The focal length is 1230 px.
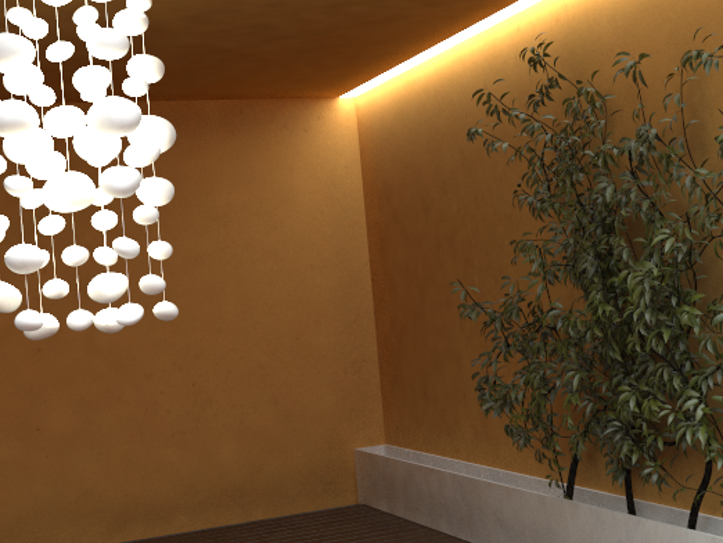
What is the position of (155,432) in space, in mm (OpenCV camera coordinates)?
(-1411, 1108, 8564)

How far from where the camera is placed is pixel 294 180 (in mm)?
8993

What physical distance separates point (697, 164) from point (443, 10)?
6.06 feet

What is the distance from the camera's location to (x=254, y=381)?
8824 millimetres

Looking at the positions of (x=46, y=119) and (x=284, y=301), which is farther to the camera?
(x=284, y=301)

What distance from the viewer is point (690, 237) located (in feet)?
15.6

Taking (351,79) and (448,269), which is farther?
(351,79)

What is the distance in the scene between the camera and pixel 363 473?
29.2 ft

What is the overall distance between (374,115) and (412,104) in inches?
27.1

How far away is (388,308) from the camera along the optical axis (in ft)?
29.1

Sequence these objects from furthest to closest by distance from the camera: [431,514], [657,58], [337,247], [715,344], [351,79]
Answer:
[337,247] → [351,79] → [431,514] → [657,58] → [715,344]

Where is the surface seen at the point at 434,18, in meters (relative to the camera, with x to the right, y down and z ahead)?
(0.40, -1.39, 6.73)

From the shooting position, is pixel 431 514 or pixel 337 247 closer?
pixel 431 514

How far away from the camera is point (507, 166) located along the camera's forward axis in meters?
6.99

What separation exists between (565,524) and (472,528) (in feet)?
3.72

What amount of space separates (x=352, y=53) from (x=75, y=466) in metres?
3.34

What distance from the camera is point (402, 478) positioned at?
8.21 m

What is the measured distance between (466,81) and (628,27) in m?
1.78

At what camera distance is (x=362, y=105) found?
907cm

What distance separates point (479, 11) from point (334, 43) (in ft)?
3.19

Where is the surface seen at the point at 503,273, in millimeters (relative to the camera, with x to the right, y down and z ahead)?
(830, 12, 7147)

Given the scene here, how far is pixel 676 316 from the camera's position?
198 inches

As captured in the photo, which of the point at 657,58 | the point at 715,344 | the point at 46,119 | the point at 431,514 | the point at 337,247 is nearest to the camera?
the point at 46,119
